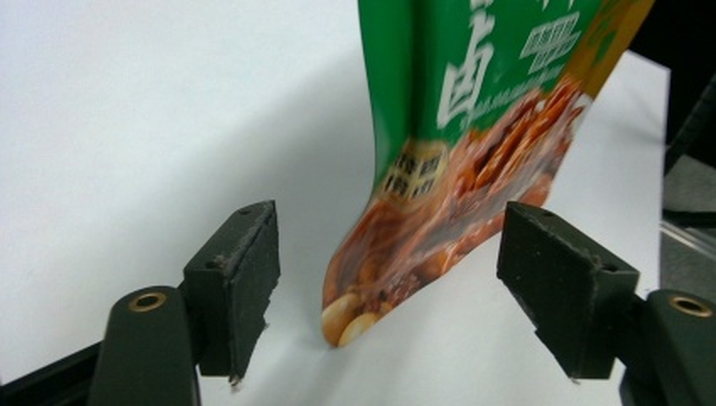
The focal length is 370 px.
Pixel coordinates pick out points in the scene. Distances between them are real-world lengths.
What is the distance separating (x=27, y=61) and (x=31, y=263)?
0.14 metres

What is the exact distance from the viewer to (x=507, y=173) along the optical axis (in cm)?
16.5

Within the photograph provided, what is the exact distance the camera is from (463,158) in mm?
123

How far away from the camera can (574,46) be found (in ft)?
0.45

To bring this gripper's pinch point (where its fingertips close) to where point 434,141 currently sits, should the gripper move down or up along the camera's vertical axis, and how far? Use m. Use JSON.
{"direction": "up", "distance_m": 0.024}

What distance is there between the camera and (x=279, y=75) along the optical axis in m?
0.26

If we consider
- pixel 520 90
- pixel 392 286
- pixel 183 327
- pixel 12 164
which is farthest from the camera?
pixel 12 164

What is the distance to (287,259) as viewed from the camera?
182mm

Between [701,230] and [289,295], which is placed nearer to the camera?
[289,295]

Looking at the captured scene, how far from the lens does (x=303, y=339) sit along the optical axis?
16.2 cm

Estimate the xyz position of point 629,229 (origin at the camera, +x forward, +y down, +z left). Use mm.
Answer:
(236, 17, -176)

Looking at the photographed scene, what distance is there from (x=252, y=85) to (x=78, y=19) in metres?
0.13

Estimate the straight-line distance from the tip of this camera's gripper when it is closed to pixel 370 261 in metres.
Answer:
0.02

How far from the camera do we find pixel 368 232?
0.12m

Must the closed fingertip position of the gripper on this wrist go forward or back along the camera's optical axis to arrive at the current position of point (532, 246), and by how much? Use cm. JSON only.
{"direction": "back", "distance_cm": 2.7}

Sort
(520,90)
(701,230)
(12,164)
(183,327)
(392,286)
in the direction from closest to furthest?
(183,327) → (520,90) → (392,286) → (12,164) → (701,230)

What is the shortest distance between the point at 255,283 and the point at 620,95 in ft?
1.24

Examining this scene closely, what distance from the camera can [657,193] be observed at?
26.2 centimetres

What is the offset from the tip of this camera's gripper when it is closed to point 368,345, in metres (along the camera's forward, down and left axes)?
(0.052, 0.057, 0.005)

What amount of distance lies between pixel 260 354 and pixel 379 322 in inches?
2.15

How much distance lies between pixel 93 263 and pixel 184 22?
0.20 m

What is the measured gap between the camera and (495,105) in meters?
0.12

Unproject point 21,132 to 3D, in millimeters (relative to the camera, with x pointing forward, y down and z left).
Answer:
(195, -38, 181)

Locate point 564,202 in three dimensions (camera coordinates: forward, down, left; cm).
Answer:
(23.9, -0.1, -13.6)

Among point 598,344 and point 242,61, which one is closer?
point 598,344

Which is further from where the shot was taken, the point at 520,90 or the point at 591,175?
the point at 591,175

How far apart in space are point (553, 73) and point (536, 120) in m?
0.02
